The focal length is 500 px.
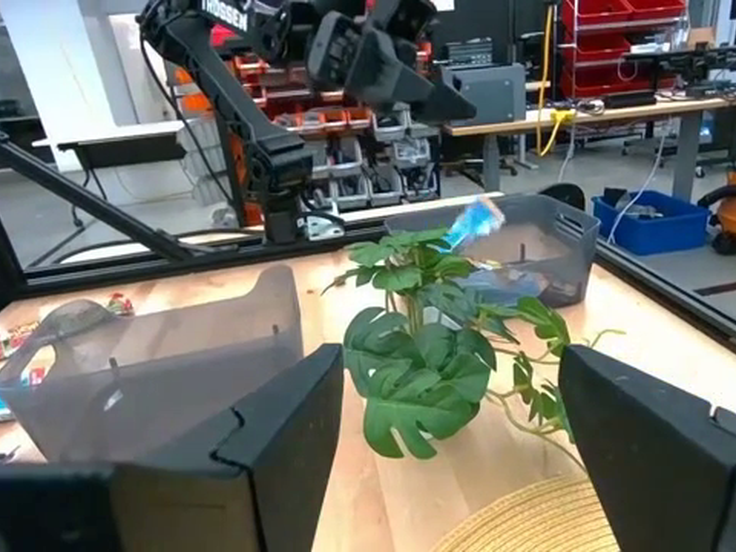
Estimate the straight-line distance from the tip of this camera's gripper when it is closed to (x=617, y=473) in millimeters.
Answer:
39

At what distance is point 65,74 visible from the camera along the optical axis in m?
4.518

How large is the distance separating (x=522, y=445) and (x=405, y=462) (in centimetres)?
7.8

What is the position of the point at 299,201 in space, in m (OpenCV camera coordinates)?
(-0.095, -0.105, 0.713)

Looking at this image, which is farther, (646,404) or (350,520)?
(350,520)

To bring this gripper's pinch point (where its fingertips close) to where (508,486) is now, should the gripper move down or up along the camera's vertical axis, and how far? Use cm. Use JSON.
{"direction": "down", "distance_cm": 10.8}

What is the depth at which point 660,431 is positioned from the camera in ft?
0.224

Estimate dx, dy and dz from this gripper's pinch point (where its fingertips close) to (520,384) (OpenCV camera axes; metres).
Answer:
(0.076, 0.048, 0.193)

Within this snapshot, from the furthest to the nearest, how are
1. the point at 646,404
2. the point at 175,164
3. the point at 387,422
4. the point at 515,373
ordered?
the point at 175,164, the point at 515,373, the point at 387,422, the point at 646,404

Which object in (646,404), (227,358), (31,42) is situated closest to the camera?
(646,404)

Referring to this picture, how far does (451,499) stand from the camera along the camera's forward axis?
290 millimetres

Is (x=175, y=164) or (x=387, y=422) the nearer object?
(x=387, y=422)

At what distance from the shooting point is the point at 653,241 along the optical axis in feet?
7.925

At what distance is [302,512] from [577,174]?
3.769 m

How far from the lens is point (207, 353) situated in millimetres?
335

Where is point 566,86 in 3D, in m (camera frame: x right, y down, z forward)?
(1.491, -1.422, 3.616)

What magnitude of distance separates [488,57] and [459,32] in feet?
0.894

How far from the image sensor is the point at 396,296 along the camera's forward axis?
294 mm

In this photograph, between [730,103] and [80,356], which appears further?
[730,103]

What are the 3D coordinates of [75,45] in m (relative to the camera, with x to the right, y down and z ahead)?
(-2.514, -1.994, 4.463)

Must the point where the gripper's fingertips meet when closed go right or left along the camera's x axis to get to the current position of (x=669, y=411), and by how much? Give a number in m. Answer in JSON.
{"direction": "right", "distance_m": 0.025}

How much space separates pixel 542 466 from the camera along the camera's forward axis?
301mm

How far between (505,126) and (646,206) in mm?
1083

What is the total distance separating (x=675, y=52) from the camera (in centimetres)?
304.3

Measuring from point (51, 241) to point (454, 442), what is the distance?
3.869m

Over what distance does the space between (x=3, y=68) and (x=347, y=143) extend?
398.0cm

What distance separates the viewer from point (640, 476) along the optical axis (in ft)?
0.241
